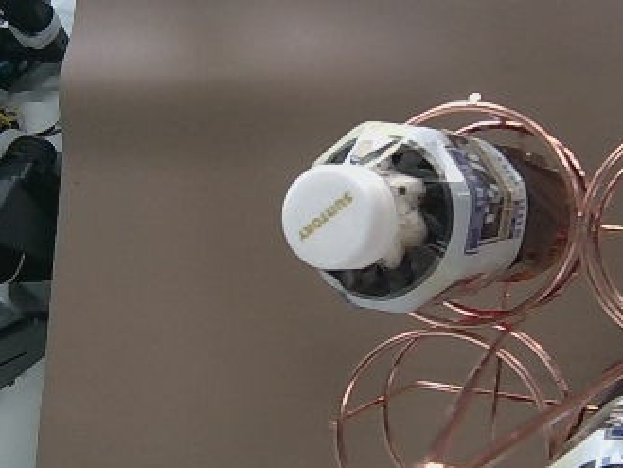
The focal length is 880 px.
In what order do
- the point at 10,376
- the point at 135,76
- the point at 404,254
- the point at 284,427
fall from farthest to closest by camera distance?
the point at 10,376, the point at 135,76, the point at 284,427, the point at 404,254

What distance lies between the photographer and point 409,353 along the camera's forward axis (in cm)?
56.4

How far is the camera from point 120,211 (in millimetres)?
628

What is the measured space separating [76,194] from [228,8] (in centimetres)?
17.1

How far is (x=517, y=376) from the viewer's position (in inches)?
21.19

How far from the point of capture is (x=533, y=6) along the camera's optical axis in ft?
1.829

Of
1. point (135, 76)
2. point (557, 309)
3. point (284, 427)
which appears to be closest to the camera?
point (557, 309)

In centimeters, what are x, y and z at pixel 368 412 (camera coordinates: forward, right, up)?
(56.9, 3.7, -11.6)

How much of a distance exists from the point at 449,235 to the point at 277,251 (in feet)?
0.997

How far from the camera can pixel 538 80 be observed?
0.553 meters

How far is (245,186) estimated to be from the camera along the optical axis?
23.79 inches

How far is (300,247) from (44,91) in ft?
1.788

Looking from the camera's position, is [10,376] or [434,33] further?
[10,376]

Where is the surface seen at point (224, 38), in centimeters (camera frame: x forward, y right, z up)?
(61.6, -6.0, 13.6)

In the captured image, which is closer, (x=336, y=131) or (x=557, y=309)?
(x=557, y=309)

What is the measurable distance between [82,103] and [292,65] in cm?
15.9

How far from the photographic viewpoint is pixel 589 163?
0.542 m

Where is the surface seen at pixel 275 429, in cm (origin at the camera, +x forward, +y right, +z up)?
(58.5, -2.4, -13.0)

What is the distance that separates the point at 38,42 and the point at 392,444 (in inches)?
16.99

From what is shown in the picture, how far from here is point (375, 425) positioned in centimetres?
56.7

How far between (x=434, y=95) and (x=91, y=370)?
1.000 ft

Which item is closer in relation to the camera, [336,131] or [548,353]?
[548,353]

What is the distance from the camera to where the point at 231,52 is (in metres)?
0.614
